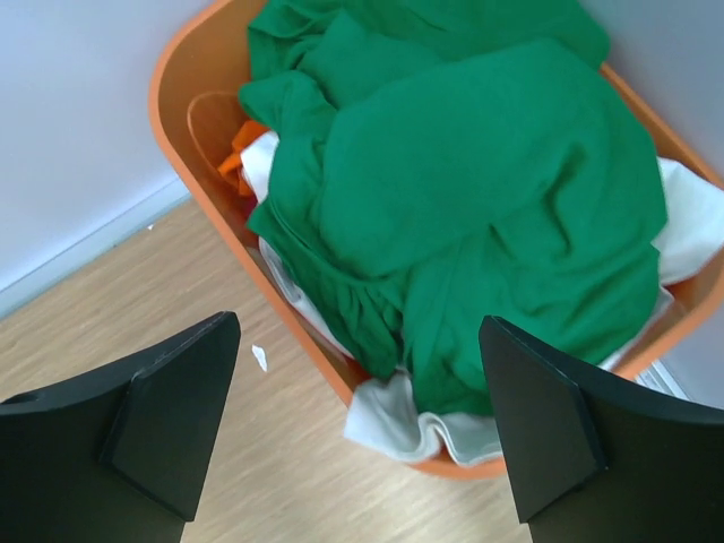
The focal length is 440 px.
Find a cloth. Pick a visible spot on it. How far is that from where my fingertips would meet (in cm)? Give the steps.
Where the fingertips would meet: at (355, 324), depth ≈ 14.9 cm
Cloth: at (448, 135), depth ≈ 24.3 cm
Ahead = object depth − fingertip depth = 24.3 − 14.9 = 9.4 cm
Right of the fingertips ≈ 4.9 cm
Down from the fingertips ≈ -9.3 cm
Straight-line distance = √(ahead² + right² + down²) = √(9.4² + 4.9² + (-9.3)²) = 14.1 cm
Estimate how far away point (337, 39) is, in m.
0.315
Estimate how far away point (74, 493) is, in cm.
6.8
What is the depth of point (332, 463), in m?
0.432
